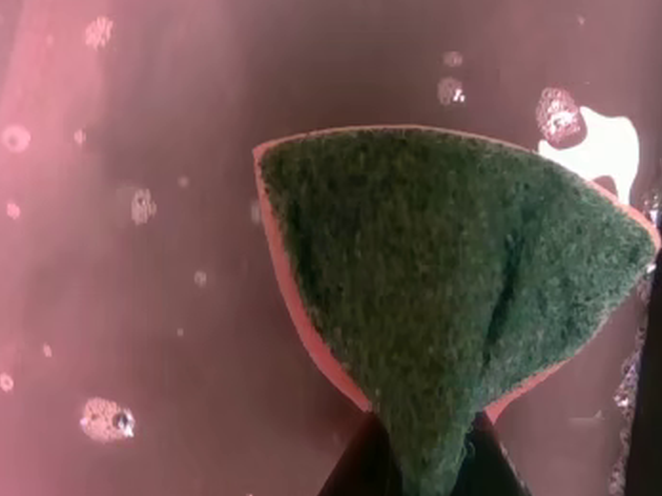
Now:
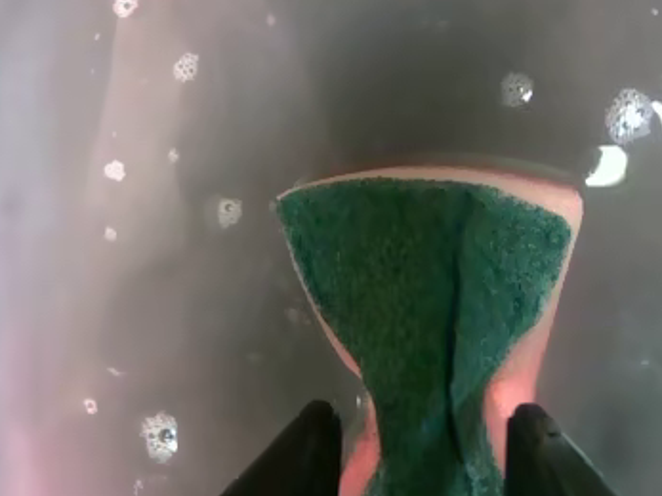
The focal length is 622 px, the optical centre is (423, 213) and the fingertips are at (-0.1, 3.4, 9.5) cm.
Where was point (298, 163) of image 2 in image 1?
[218, 145]
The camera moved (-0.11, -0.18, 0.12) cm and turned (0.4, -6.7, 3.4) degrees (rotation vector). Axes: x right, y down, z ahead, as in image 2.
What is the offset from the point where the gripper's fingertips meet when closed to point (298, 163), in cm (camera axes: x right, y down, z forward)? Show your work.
Same point in image 1: (218, 145)
Lens distortion: small
Without the rotation = (218, 145) rotated by (-0.4, 6.7, -3.4) degrees = (293, 161)
Parallax in x = 293 − 298 = -5 px, too small to triangulate
Estimated depth ≈ 13.2 cm
Right of the camera = (x − centre x) × depth / focal length = (298 − 423) × 13.2 / 622 = -2.7 cm
Down from the camera = (y − centre y) × depth / focal length = (163 − 213) × 13.2 / 622 = -1.1 cm
Offset = (right, down, depth) − fingertips = (-2.7, -1.1, 13.2) − (-0.1, 3.4, 9.5) = (-2.6, -4.5, 3.7) cm
Between the fingers? no
